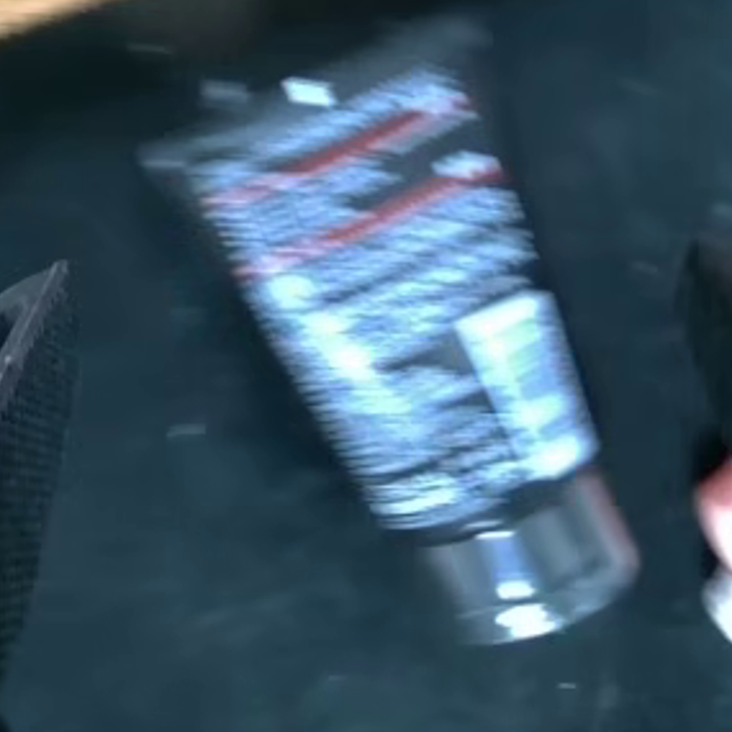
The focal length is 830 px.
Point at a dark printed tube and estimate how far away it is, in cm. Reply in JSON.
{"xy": [342, 186], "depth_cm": 18.0}
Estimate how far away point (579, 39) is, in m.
0.187
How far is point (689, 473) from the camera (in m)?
0.217
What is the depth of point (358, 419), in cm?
17.5
